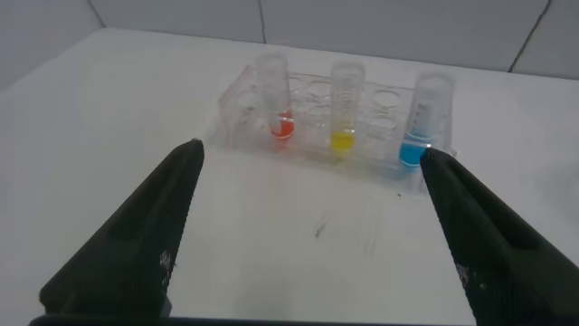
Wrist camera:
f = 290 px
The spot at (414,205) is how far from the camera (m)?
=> 0.306
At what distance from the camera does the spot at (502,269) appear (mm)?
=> 73
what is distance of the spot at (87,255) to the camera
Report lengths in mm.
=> 70
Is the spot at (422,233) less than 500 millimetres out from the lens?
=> yep
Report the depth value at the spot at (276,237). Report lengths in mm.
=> 297
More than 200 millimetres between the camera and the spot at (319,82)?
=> yep
